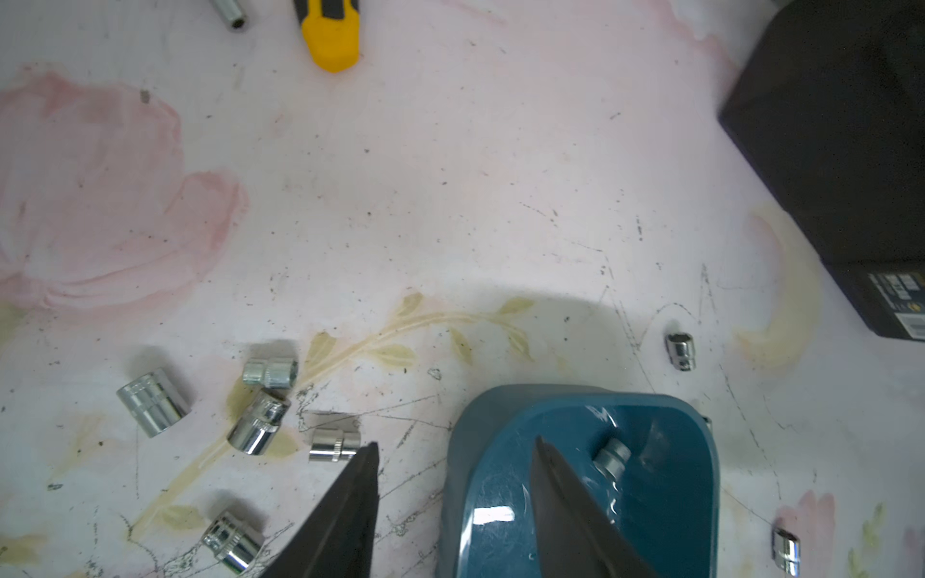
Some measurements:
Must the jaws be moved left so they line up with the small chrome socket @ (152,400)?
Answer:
Yes
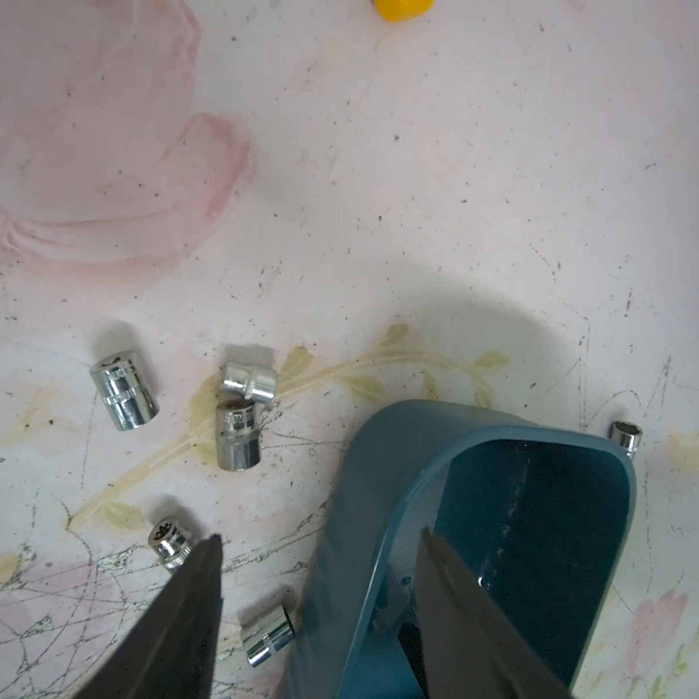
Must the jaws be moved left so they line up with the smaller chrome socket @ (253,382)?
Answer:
Yes
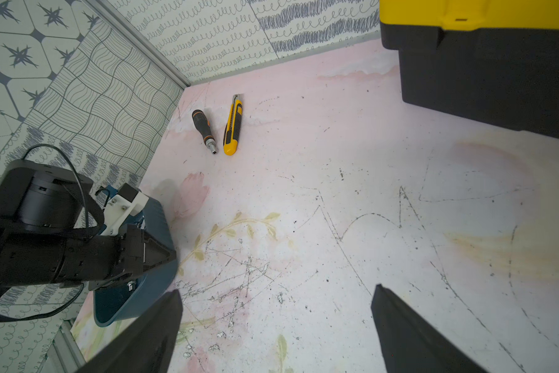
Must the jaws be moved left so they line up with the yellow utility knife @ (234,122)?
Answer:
Yes
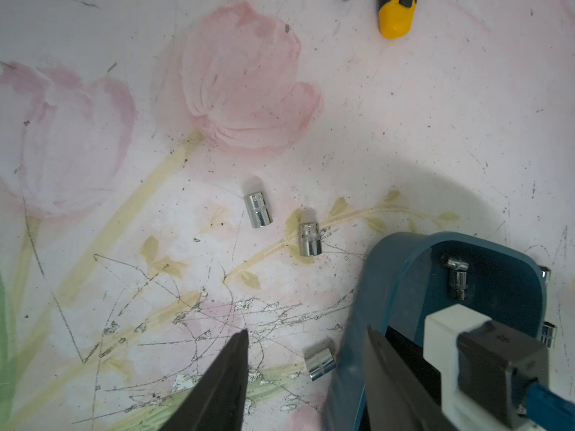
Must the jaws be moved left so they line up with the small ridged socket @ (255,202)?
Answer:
Yes
